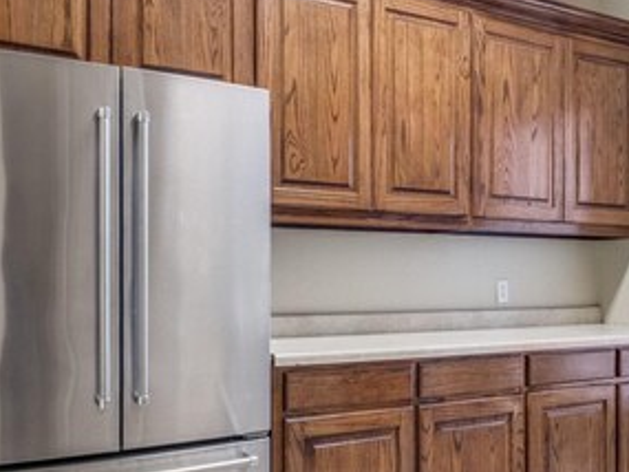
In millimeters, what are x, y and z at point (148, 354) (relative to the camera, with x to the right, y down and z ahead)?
(-474, 348, 1985)

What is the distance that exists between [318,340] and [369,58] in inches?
46.3

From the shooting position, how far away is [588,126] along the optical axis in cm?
317

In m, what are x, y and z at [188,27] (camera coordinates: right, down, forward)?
(-0.43, -0.72, 2.39)

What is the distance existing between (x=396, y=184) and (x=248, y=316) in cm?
93

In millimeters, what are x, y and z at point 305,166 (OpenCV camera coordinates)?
(-23, -264, 2562)

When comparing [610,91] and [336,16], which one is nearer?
[336,16]

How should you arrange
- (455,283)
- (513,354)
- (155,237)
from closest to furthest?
(155,237) < (513,354) < (455,283)

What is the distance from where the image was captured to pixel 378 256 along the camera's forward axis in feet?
10.1

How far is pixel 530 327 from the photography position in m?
3.34

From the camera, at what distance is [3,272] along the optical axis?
1865 millimetres

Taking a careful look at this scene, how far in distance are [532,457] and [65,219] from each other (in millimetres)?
1978

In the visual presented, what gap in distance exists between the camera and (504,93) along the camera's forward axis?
2961 millimetres

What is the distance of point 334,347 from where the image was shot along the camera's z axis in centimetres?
249

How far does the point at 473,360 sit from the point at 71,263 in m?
1.48

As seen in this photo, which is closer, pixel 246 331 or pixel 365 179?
pixel 246 331

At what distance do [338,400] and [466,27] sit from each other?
1.71m

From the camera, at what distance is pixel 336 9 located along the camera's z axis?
2.64m

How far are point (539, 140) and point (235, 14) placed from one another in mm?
1500

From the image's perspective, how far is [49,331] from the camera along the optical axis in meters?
1.90

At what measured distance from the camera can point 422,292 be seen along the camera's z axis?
3158 millimetres

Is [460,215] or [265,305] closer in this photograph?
[265,305]

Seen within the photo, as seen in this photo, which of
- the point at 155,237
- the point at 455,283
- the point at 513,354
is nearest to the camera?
the point at 155,237
